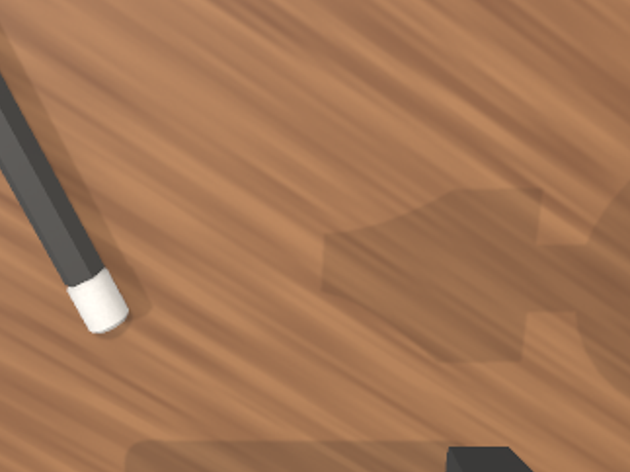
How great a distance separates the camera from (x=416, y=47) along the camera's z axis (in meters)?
0.19

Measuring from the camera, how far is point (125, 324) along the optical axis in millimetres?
199

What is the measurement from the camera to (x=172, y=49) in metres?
0.18

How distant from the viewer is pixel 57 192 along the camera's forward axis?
0.596 ft
